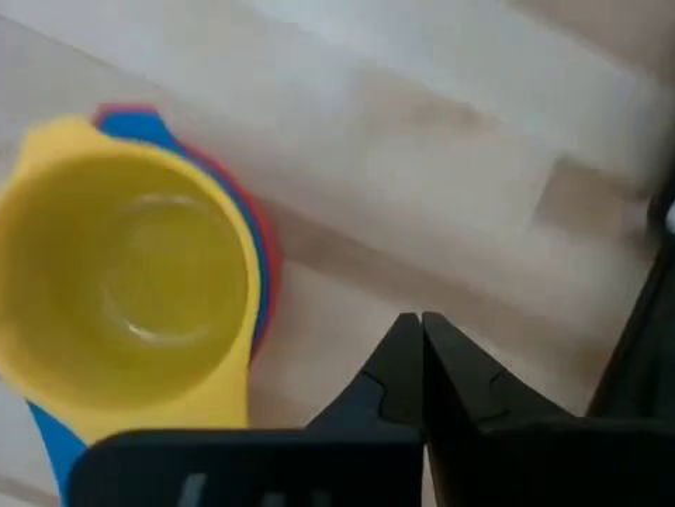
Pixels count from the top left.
Guess how far point column 362, row 320 is from the lens. Give it in inches. Answer in a sentence.
The camera is 7.3 inches from point column 362, row 320.
Tell me the distance from the viewpoint to point column 641, row 409. Give it in inches. Tell me briefly.
Estimated at 6.6 inches.
Judging from the image, how far is point column 214, row 121 from point column 208, row 226 in inches? Answer in a sentence.
My estimate is 1.6 inches.
From where this photo was taken, how far away is point column 208, row 226 in inches? Answer in a sentence.
Point column 208, row 226 sits about 7.1 inches away.
does the camera sit more than 12 inches from point column 602, row 402
No.
How much distance separates the camera from point column 331, row 35 in inches? Answer in a sentence.
The camera is 7.1 inches from point column 331, row 35.
